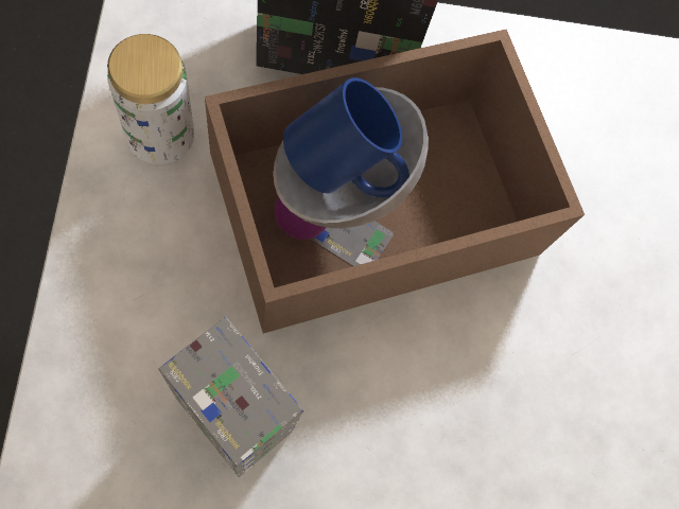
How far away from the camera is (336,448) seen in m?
0.766

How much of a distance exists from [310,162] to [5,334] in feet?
3.269

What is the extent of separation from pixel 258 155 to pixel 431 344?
0.264m

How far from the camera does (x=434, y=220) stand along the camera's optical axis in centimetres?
84.6

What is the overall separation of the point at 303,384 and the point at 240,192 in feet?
0.660

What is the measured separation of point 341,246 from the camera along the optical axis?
32.46 inches

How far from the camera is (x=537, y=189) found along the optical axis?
0.791 m

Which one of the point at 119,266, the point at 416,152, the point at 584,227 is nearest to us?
the point at 416,152

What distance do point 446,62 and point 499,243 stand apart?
190 millimetres

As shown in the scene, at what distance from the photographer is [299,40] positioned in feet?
2.701

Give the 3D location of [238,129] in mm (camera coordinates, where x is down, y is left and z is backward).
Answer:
(-122, 99, -791)

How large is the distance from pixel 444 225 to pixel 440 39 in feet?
0.737

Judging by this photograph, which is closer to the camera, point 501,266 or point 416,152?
point 416,152

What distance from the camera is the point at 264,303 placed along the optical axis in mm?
689

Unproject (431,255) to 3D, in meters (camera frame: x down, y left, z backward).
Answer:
(0.000, -0.080, -0.708)

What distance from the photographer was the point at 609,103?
3.005 ft

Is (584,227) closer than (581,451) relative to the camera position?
No

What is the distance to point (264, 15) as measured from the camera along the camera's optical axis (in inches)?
31.10

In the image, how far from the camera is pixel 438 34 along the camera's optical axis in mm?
920

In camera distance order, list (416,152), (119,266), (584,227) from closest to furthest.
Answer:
1. (416,152)
2. (119,266)
3. (584,227)

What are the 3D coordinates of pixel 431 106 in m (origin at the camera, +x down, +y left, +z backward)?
(-0.161, -0.100, -0.881)

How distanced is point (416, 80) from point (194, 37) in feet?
0.836

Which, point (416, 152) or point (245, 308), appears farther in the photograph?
point (245, 308)
